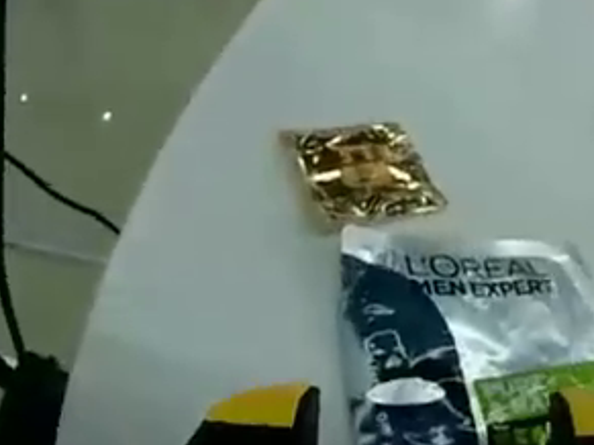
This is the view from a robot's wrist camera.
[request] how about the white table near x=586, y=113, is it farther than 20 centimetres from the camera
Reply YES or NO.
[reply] YES
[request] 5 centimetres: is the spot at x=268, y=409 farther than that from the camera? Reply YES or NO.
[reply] YES
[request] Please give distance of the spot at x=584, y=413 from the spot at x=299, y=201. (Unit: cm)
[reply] 14.3 centimetres
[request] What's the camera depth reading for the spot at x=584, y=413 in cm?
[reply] 7.5 centimetres
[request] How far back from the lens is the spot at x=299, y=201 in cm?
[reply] 19.3 centimetres
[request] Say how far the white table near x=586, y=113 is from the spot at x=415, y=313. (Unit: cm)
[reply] 25.0 centimetres
